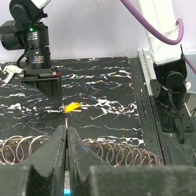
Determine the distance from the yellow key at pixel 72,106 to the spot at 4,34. 25.6 centimeters.
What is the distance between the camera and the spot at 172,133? 48.9 centimeters.
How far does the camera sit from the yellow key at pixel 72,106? 55.4 centimeters.
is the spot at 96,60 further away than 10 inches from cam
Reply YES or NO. YES.
